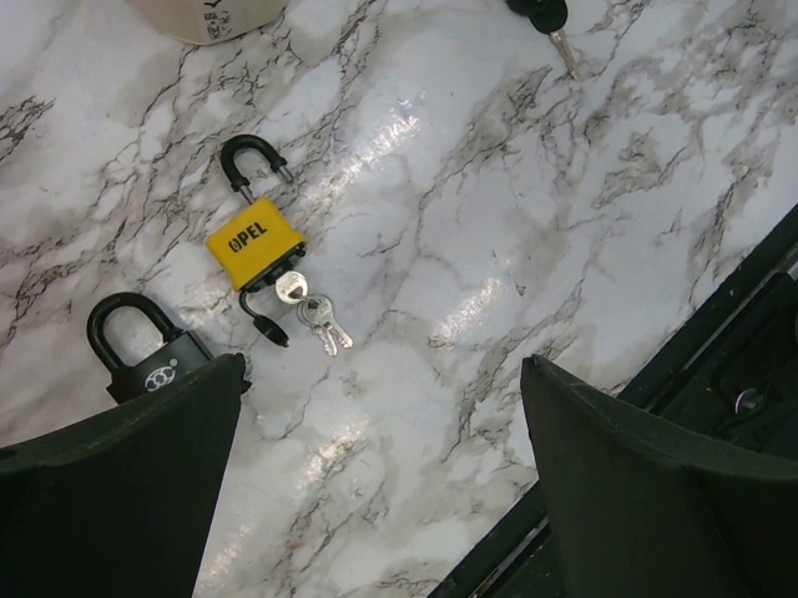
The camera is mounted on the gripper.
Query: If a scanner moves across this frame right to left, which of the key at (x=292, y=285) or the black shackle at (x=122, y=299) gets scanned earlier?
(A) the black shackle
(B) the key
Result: B
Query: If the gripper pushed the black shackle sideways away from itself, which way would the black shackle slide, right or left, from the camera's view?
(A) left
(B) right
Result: A
